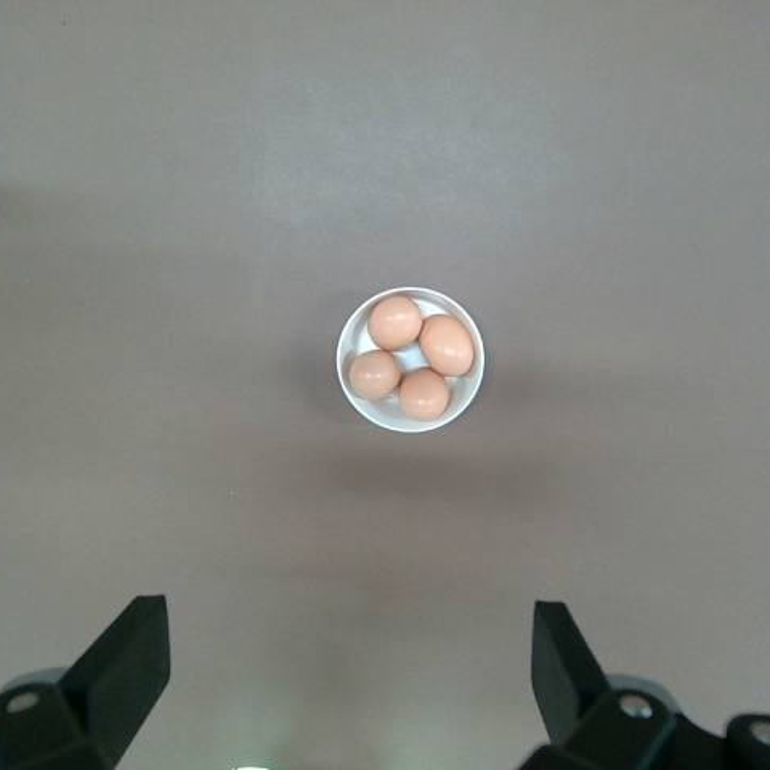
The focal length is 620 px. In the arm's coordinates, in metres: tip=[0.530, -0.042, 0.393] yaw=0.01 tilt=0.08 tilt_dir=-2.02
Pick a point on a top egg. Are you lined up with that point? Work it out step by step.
Top egg: at (395, 321)
Spot straight below the gripper: (395, 379)
Offset right in the image ~ 0.000 m
Offset up in the image ~ 0.048 m
Image right, in the arm's axes = (cos(yaw), sin(yaw)) = (cos(0.01), sin(0.01)) = (1.000, 0.010)
Image up, in the arm's axes = (-sin(yaw), cos(yaw)) = (-0.010, 1.000)
Move = offset right * image right + offset up * image up = 0.000 * (1.000, 0.010) + 0.048 * (-0.010, 1.000) = (0.000, 0.048) m
Goal = tip + move = (0.530, -0.042) + (0.000, 0.048) = (0.530, 0.006) m
Distance to move = sqrt(0.000**2 + 0.048**2) = 0.048 m
Lined up (within 0.02 m)? 0.048 >= 0.02, so no
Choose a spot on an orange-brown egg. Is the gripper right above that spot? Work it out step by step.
Orange-brown egg: at (422, 389)
Spot straight below the gripper: (395, 379)
Offset right in the image ~ 0.022 m
Offset up in the image ~ -0.007 m
Image right, in the arm's axes = (cos(yaw), sin(yaw)) = (cos(0.01), sin(0.01)) = (1.000, 0.010)
Image up, in the arm's axes = (-sin(yaw), cos(yaw)) = (-0.010, 1.000)
Move = offset right * image right + offset up * image up = 0.022 * (1.000, 0.010) + (-0.007) * (-0.010, 1.000) = (0.022, -0.007) m
Goal = tip + move = (0.530, -0.042) + (0.022, -0.007) = (0.552, -0.049) m
Distance to move = sqrt(0.022**2 + (-0.007)**2) = 0.023 m
Lined up (within 0.02 m)? 0.023 >= 0.02, so no
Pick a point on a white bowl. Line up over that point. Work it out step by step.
White bowl: at (384, 413)
Spot straight below the gripper: (395, 379)
Offset right in the image ~ -0.010 m
Offset up in the image ~ -0.030 m
Image right, in the arm's axes = (cos(yaw), sin(yaw)) = (cos(0.01), sin(0.01)) = (1.000, 0.010)
Image up, in the arm's axes = (-sin(yaw), cos(yaw)) = (-0.010, 1.000)
Move = offset right * image right + offset up * image up = -0.010 * (1.000, 0.010) + (-0.030) * (-0.010, 1.000) = (-0.010, -0.030) m
Goal = tip + move = (0.530, -0.042) + (-0.010, -0.030) = (0.520, -0.072) m
Distance to move = sqrt((-0.010)**2 + (-0.030)**2) = 0.032 m
Already lined up (within 0.02 m)? 0.032 >= 0.02, so no
